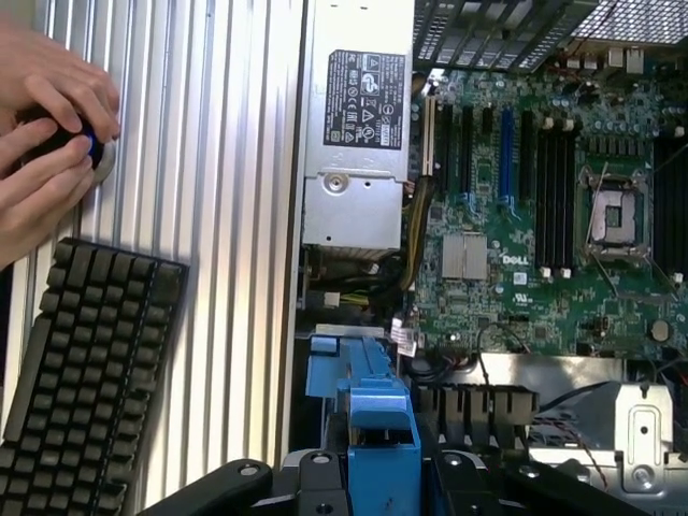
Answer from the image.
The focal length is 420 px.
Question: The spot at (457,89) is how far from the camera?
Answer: approx. 16.6 inches

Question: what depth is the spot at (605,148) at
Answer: approx. 16.8 inches

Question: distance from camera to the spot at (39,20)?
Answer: approx. 16.9 inches

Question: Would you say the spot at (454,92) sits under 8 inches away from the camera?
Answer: no

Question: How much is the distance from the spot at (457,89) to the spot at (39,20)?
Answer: approx. 17.0 inches

